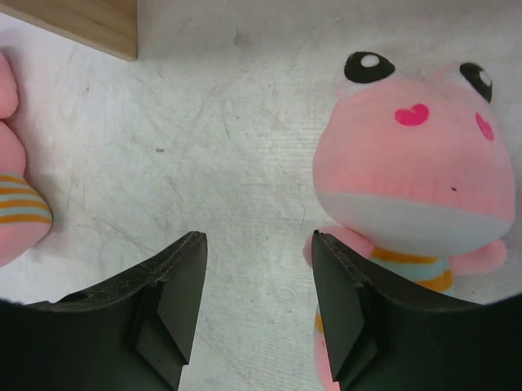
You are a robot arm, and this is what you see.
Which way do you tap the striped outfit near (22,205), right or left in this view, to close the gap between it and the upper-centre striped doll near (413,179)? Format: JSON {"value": "right"}
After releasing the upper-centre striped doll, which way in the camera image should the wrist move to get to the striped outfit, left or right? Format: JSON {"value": "left"}
